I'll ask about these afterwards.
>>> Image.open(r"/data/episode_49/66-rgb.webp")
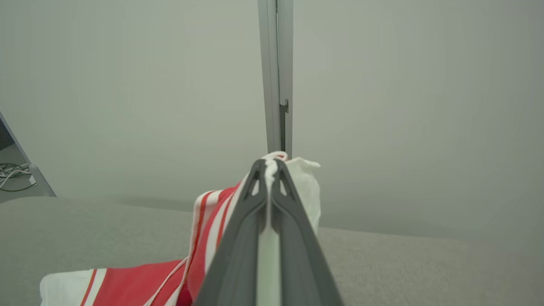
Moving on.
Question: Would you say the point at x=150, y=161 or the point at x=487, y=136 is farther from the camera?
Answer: The point at x=150, y=161

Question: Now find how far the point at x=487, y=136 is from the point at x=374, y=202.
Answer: 29.2 centimeters

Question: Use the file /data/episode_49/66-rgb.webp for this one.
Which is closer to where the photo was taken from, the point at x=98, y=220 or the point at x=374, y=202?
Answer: The point at x=98, y=220

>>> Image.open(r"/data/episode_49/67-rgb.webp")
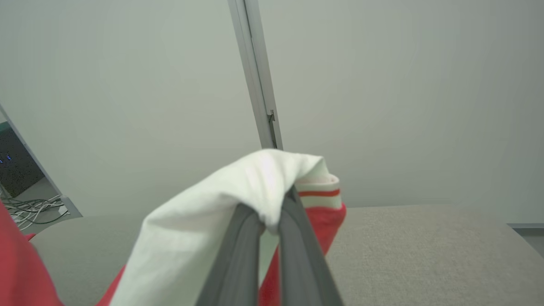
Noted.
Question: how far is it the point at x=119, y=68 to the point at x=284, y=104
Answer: 50.0 centimeters

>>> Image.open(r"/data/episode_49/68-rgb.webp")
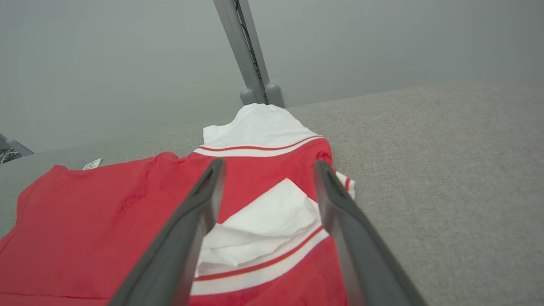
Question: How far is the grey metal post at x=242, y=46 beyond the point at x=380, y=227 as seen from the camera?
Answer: 34.1 centimeters

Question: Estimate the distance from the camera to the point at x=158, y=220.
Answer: 23.5 centimeters

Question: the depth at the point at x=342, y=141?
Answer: 25.4 centimeters

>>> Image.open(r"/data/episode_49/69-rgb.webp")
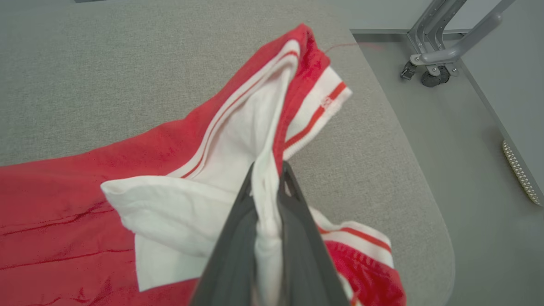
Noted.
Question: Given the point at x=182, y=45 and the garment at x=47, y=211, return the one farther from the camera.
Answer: The point at x=182, y=45

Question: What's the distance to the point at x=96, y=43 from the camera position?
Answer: 26.6 centimeters

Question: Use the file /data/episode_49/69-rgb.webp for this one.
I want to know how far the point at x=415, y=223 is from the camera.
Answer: 23.4 centimeters

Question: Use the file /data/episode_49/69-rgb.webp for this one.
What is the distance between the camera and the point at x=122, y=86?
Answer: 24.3 centimeters

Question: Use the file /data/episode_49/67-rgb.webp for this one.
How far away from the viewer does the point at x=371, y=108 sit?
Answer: 58.7 centimeters

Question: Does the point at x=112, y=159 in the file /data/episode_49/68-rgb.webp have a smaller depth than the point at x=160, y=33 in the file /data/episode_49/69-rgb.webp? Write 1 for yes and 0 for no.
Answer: 0

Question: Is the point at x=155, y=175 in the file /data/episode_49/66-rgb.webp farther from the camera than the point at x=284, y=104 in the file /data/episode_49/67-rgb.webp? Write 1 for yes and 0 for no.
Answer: 1

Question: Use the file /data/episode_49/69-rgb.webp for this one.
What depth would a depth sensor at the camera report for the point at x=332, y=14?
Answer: 36.3 centimeters

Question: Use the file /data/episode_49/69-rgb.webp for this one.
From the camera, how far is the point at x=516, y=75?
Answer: 59.8 centimeters

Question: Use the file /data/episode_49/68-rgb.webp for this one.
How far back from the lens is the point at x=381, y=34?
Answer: 47.2 centimeters

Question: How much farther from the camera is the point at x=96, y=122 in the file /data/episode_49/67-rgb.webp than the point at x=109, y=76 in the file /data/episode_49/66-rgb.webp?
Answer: 16.3 centimeters

